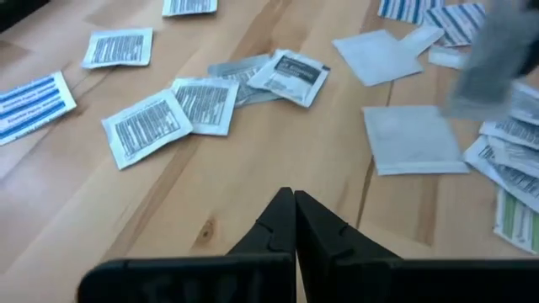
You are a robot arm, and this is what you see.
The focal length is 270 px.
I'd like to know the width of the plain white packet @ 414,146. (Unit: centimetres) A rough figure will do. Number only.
6
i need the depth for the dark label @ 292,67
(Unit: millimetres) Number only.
231
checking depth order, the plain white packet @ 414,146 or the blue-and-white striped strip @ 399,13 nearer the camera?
plain white packet
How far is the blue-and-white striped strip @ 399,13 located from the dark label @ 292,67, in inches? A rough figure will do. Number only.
6
